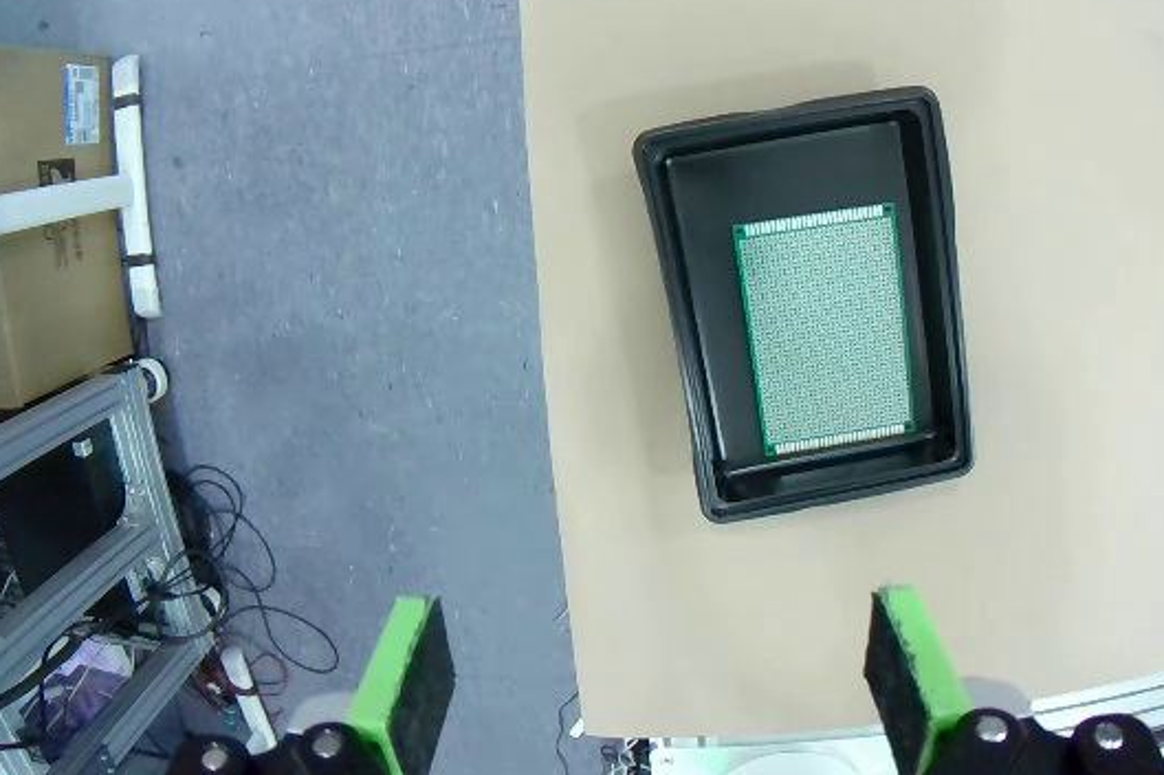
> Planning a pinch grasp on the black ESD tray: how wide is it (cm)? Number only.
13.3
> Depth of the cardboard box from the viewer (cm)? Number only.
105.6
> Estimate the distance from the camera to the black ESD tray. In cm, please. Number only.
35.1
